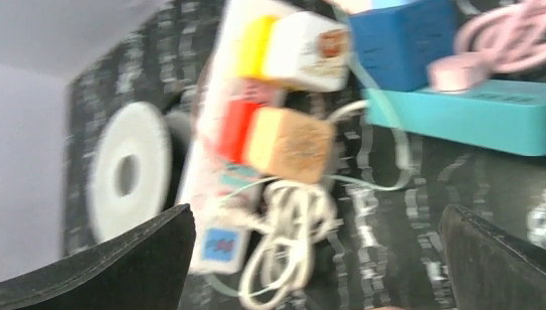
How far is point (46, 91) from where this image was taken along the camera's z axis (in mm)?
981

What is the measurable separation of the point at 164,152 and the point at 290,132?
23.0 cm

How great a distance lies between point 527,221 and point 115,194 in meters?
0.507

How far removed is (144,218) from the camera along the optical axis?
1.809ft

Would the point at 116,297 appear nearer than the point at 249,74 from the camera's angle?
Yes

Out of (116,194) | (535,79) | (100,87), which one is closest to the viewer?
(535,79)

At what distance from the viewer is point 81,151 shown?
2.911 ft

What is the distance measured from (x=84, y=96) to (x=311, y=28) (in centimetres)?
69.0

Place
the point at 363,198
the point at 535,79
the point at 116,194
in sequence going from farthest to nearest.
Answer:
the point at 116,194 → the point at 363,198 → the point at 535,79

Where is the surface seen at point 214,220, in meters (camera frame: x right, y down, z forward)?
(-0.060, 0.070, 0.475)

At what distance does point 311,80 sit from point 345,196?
0.408ft

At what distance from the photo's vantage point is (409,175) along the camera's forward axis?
37.5cm

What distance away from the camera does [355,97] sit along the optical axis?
0.428 meters

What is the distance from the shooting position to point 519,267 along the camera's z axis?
85mm

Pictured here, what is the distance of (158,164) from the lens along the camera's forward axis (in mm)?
546

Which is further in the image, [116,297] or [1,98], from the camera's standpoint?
[1,98]

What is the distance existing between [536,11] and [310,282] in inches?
12.28

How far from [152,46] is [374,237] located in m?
0.523

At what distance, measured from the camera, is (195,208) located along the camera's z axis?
47.0 centimetres

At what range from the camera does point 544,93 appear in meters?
0.246

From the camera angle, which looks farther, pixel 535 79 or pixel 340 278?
pixel 340 278

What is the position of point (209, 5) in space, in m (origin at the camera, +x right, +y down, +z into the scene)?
(-0.089, -0.216, 0.644)

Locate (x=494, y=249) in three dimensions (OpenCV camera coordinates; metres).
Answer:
(0.053, 0.023, 0.099)
